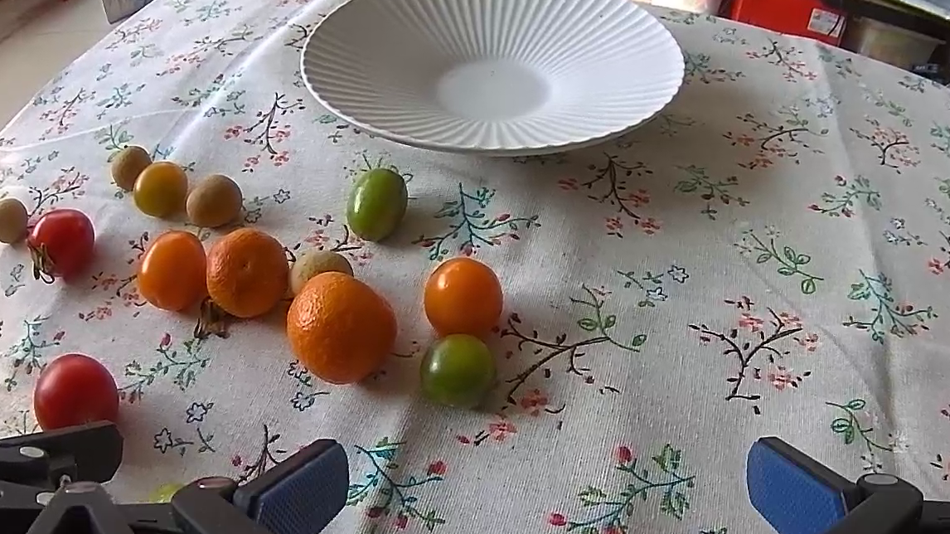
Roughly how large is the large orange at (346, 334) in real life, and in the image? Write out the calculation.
True span ≈ 3.8 cm
Endpoints: (296, 295), (382, 362)
Span in pixels = sqrt((382 - 296)^2 + (362 - 295)^2) = 109 px
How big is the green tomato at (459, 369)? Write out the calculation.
True span ≈ 2.6 cm
Endpoints: (422, 362), (495, 377)
Span in pixels = sqrt((495 - 422)^2 + (377 - 362)^2) = 75 px
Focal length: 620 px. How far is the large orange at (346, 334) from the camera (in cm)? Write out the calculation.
Distance from the camera = focal length * true span / span in pixels = 620 * 3.8 / 109 = 21.6 cm
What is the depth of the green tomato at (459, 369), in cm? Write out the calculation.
Distance from the camera = focal length * true span / span in pixels = 620 * 2.6 / 75 = 21.5 cm
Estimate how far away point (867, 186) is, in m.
0.313
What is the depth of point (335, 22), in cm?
31.9
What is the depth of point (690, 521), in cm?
19.5
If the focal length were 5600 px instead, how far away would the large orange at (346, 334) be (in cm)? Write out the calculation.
Distance from the camera = focal length * true span / span in pixels = 5600 * 3.8 / 109 = 195.2 cm
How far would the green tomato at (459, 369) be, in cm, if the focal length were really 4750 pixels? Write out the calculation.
Distance from the camera = focal length * true span / span in pixels = 4750 * 2.6 / 75 = 164.7 cm
